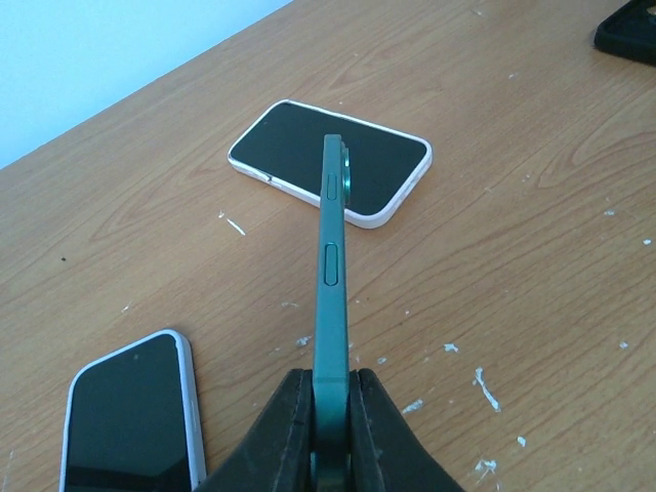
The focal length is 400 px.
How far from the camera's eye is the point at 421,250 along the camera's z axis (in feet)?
0.771

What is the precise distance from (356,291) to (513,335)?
0.084 metres

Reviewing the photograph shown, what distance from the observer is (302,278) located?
247mm

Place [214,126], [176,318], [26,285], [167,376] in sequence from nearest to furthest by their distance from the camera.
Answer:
[167,376]
[176,318]
[26,285]
[214,126]

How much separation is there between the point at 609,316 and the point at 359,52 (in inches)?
11.76

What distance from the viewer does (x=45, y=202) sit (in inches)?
14.77

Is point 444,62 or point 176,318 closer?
point 176,318

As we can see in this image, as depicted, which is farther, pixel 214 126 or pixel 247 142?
pixel 214 126

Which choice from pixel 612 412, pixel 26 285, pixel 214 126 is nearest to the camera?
pixel 612 412

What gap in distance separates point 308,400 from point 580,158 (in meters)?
0.241

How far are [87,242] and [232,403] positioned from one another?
20.1 centimetres

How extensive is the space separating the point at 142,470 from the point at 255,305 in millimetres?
101

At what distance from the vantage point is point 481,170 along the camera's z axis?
25.6 cm

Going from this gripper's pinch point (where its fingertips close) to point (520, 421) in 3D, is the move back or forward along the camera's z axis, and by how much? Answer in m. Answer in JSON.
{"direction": "forward", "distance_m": 0.079}

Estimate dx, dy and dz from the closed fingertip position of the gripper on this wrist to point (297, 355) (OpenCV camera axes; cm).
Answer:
(-1.6, 2.4, 12.5)

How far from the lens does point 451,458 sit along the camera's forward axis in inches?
6.81

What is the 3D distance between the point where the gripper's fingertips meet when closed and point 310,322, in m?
0.135

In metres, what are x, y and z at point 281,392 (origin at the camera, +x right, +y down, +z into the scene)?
(-0.009, 0.028, 0.079)

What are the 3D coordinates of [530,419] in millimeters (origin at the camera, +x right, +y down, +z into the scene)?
(90, 75, 173)

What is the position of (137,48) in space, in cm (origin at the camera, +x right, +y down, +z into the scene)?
(-20.3, -21.6, 43.2)

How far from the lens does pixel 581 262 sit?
0.205 metres

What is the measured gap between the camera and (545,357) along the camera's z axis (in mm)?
185

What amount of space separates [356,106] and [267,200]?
4.36 inches

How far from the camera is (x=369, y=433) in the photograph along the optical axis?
0.207ft

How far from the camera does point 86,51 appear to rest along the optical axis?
16.13 inches

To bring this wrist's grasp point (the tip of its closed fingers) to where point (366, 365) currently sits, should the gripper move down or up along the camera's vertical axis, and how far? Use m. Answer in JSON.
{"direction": "down", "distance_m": 0.026}

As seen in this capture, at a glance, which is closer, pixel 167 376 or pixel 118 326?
pixel 167 376
